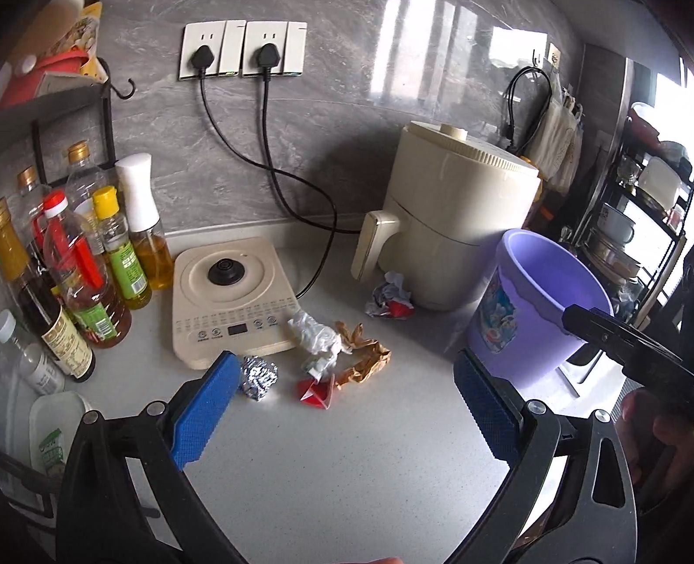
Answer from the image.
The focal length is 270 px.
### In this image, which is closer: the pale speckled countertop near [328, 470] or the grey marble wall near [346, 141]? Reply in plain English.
Closer: the pale speckled countertop

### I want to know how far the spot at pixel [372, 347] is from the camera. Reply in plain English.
Estimated at 32.2 cm.

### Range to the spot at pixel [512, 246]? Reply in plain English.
It's about 32.1 cm away.

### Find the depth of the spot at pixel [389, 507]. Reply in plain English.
Around 19.4 cm.

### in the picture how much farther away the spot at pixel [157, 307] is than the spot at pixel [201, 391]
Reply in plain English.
Roughly 25.3 cm farther from the camera.

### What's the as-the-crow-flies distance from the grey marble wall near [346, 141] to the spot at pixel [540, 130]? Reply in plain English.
About 52.7 cm.

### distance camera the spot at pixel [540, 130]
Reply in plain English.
It's about 47.5 cm away.

